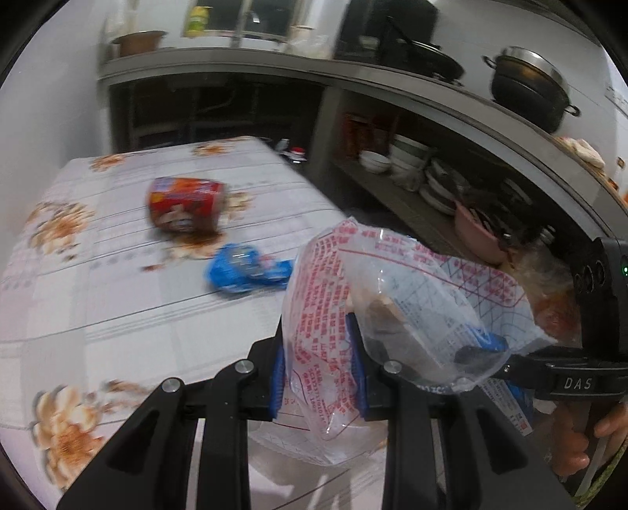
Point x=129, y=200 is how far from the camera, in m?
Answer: 0.296
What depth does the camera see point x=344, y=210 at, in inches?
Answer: 51.2
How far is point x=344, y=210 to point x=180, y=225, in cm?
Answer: 112.7
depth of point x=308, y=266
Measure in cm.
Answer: 12.3
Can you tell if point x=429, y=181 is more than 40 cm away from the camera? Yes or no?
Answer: Yes
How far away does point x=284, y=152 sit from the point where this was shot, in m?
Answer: 1.018
